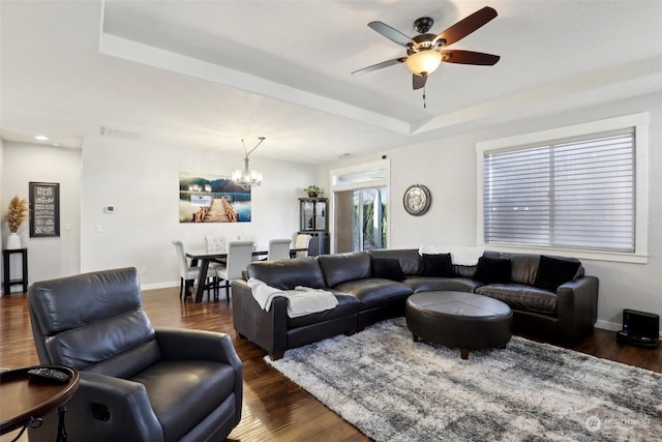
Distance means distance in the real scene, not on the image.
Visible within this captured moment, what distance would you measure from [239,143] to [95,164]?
233 centimetres

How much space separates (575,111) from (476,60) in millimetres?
2519

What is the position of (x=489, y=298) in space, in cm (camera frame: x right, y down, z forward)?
(168, 82, 333)

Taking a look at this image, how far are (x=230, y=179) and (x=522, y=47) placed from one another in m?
5.38

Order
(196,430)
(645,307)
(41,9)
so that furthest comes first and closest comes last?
(645,307) > (41,9) > (196,430)

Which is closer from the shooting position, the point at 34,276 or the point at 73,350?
the point at 73,350

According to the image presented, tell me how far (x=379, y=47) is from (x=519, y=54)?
4.38ft

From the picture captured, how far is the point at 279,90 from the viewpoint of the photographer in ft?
11.6

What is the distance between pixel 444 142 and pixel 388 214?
1.74m

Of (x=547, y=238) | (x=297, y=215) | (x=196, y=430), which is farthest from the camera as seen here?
(x=297, y=215)

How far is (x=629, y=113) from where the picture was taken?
3.58 meters

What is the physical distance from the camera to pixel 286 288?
3520mm

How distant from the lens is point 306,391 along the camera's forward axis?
7.73ft

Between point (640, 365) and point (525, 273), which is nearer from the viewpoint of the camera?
point (640, 365)

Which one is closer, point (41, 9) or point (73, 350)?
point (73, 350)

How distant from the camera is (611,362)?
2.78 m

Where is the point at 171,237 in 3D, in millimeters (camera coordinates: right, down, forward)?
(-3005, 311, 5898)

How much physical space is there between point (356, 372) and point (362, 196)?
190 inches

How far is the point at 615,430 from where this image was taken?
190 cm

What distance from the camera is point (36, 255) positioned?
563 centimetres

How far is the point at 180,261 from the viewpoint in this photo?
16.5ft

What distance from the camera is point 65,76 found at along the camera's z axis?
2.97 metres

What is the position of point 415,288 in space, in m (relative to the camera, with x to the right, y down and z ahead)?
(1.09, 0.87, 4.07)
